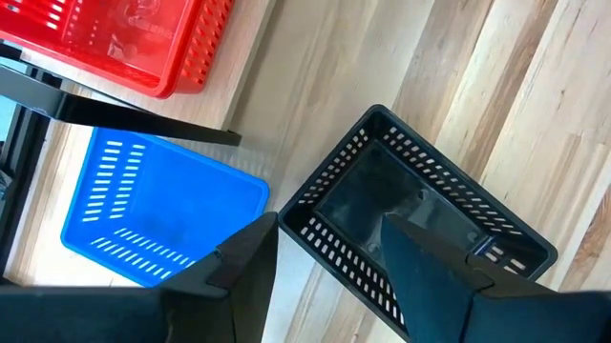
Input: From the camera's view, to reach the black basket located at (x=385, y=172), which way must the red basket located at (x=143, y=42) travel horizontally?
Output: right
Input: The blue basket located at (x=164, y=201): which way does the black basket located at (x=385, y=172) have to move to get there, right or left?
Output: left
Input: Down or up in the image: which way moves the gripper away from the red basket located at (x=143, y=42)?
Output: down
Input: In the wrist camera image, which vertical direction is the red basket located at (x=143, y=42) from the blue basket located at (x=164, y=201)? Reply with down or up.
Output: up
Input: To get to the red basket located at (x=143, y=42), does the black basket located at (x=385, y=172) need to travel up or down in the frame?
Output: up
